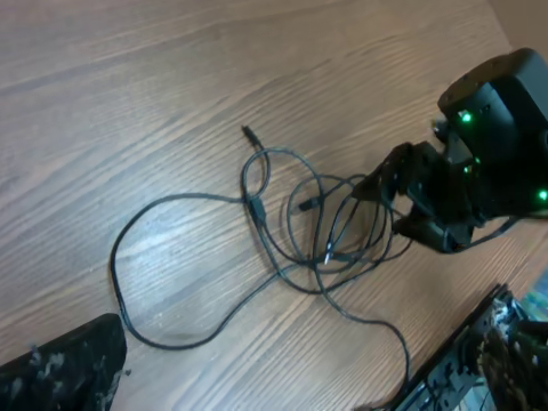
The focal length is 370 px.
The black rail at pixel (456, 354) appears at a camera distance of 54.4 cm.
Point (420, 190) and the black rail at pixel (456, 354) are 34.9 cm apart.
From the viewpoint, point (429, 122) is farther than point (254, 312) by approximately 18.0 cm.
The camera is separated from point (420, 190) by 34.0 cm.
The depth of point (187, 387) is 42.8 cm.
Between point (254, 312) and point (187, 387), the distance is 11.0 cm.
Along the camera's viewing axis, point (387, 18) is 66.0 cm out.
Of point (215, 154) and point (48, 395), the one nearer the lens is point (48, 395).
